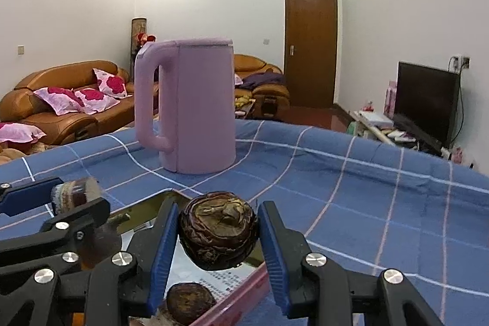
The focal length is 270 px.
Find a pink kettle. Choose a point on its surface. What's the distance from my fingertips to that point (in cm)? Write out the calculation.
Where the fingertips would meet: pixel (218, 212), depth ≈ 12.9 cm
Pink kettle: pixel (194, 140), depth ≈ 42.1 cm
Forward = object depth − fingertip depth = 42.1 − 12.9 = 29.2 cm
Right of the fingertips ≈ -3.4 cm
Down from the fingertips ≈ -3.4 cm
Distance = √(forward² + right² + down²) = √(29.2² + (-3.4)² + (-3.4)²) = 29.6 cm
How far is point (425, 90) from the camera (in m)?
1.342
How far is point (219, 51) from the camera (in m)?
0.393
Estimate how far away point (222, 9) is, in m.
4.009
